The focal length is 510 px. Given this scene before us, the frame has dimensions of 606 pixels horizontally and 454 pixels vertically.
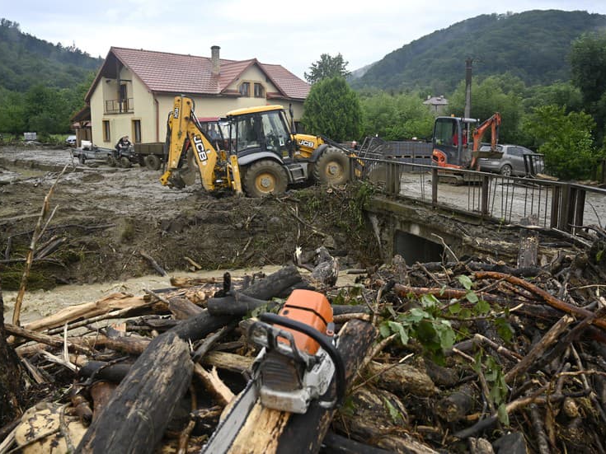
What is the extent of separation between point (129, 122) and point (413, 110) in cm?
2244

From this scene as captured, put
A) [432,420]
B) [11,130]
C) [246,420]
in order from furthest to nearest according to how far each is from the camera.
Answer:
[11,130] → [432,420] → [246,420]

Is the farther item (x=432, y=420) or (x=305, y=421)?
(x=432, y=420)

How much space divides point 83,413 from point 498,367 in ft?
7.90

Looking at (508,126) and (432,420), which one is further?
(508,126)

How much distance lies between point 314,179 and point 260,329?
13.2m

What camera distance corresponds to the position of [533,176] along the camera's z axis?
1533 cm

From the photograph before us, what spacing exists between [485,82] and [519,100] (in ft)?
12.8

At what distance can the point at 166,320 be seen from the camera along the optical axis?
154 inches

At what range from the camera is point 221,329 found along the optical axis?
3480 mm

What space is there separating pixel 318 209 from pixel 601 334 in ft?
34.6

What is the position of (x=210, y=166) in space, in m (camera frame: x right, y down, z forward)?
(-2.59, -1.69, 14.37)

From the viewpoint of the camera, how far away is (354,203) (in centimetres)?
1337

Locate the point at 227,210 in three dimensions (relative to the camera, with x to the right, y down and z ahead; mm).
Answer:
(-1941, -428, 13253)

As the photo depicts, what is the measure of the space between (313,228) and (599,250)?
8911mm

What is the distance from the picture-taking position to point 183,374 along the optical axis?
280cm

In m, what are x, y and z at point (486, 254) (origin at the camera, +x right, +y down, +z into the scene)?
(2.75, 0.41, 7.49)

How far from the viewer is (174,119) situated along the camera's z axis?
562 inches

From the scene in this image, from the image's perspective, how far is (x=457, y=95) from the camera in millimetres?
43474

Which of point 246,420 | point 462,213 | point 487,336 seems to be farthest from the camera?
point 462,213

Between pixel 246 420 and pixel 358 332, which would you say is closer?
pixel 246 420

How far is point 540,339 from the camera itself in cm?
355

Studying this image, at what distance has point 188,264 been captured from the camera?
11769 millimetres
